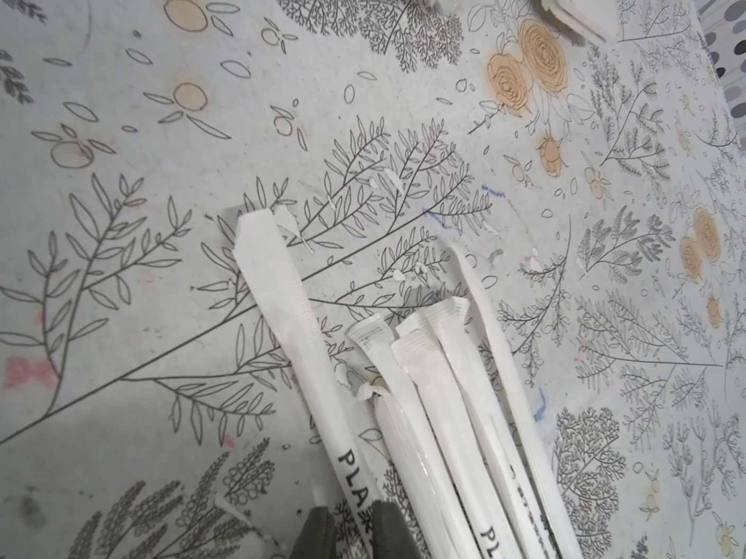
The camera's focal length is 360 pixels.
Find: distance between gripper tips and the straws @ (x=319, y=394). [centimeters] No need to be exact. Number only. 3
